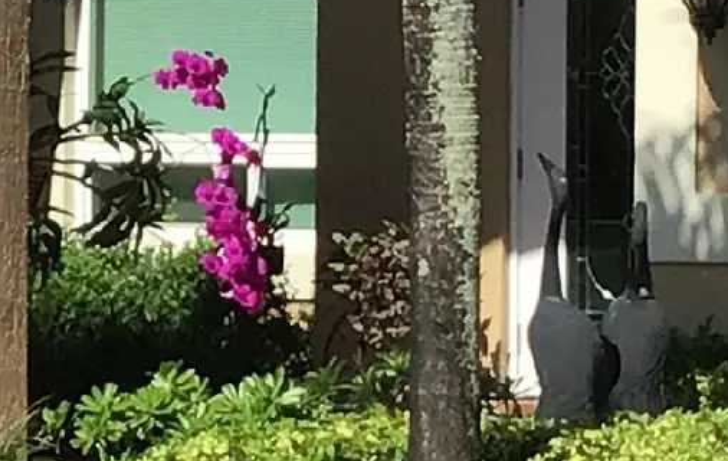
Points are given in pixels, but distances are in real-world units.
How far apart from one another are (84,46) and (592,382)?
19.7 feet

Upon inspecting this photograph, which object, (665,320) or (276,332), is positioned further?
(276,332)

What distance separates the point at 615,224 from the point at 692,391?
3061 millimetres

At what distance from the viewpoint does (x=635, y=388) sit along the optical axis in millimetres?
8614

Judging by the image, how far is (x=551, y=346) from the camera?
8541 millimetres

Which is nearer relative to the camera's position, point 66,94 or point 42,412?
point 42,412

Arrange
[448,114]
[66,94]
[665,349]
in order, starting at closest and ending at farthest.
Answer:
[448,114]
[665,349]
[66,94]

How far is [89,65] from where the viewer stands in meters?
13.8

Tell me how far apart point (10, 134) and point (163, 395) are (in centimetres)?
120

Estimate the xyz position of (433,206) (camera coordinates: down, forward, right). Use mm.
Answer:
(-69, 7046, 200)

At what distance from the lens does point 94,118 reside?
451 inches

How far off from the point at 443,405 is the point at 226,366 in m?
5.10

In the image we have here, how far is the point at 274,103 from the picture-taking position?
13312 mm

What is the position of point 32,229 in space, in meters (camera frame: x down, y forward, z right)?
(0.00, 11.13, -1.52)

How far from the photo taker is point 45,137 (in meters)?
11.0

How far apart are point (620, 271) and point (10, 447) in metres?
3.62

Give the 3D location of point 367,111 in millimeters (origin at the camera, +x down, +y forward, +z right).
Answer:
(-598, 12304, 18)

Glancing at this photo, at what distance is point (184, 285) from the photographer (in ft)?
42.0

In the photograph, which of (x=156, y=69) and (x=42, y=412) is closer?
(x=42, y=412)

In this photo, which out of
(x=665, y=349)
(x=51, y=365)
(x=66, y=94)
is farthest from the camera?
(x=66, y=94)

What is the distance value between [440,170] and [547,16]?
508 cm

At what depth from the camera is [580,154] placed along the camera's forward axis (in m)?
12.0

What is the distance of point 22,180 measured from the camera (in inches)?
382
